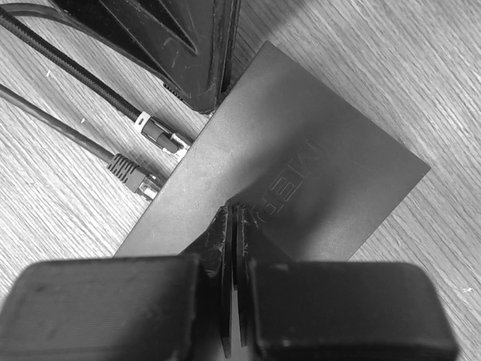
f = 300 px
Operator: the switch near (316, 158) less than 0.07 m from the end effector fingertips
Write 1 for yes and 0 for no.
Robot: 1
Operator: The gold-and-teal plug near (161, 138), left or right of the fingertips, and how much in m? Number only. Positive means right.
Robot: -0.039
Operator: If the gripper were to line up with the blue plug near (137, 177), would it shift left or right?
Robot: left
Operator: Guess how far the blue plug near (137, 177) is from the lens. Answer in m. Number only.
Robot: 0.162
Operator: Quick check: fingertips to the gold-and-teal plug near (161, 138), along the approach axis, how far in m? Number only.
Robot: 0.032
